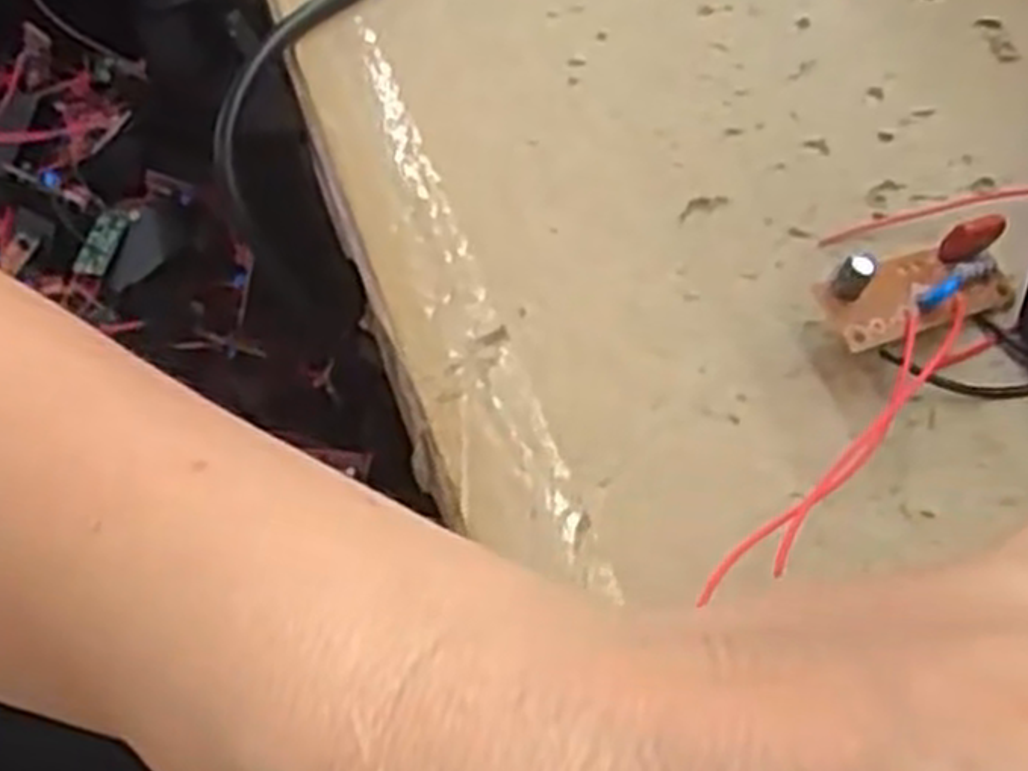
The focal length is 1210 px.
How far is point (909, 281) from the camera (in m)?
0.229
